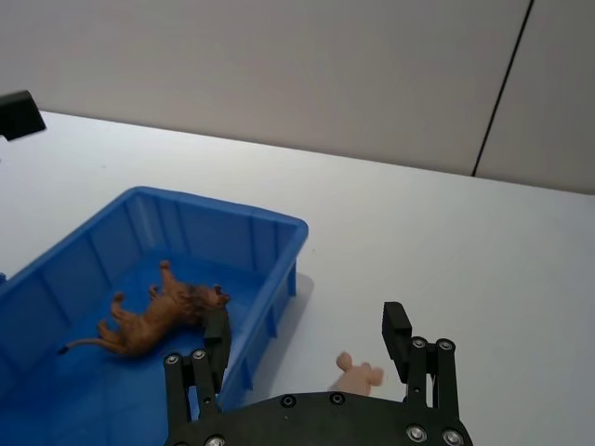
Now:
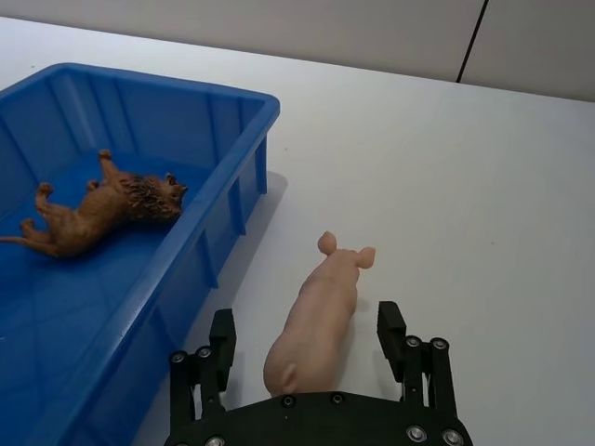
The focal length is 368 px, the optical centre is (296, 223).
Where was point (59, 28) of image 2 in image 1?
[124, 125]
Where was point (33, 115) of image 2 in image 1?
[111, 233]
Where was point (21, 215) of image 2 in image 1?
[97, 314]
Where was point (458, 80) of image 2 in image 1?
[474, 173]
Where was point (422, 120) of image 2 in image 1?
[438, 218]
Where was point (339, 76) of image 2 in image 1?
[363, 172]
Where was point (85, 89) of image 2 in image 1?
[151, 207]
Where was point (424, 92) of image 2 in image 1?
[440, 188]
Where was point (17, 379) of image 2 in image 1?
out of view
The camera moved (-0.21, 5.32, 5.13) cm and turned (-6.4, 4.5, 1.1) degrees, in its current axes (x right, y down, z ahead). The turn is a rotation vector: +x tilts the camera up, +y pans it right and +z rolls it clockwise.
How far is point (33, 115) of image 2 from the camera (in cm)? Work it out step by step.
Match in image 1: (111, 233)
Lens distortion: small
Without the rotation = (111, 233) rotated by (6.4, -4.5, -1.1) degrees = (72, 195)
Parallax in y = 195 - 115 = 80 px
Pixels from centre = 195 - 223 = -28 px
Depth = (focal length * move down - pixels from centre * move ahead) / parallax = (368 * 5.32 - (-28) * 5.13) / 80 = (1957.76 - (-143.64)) / 80 = 2101.4 / 80 = 26.3 cm
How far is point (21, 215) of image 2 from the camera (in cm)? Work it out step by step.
Match in image 1: (97, 314)
Lens distortion: small
Without the rotation = (97, 314) rotated by (6.4, -4.5, -1.1) degrees = (64, 279)
Parallax in y = 279 - 215 = 64 px
Pixels from centre = 279 - 223 = 56 px
Depth = (focal length * move down - pixels from centre * move ahead) / parallax = (368 * 5.32 - 56 * 5.13) / 64 = (1957.76 - 287.28) / 64 = 1670.48 / 64 = 26.1 cm
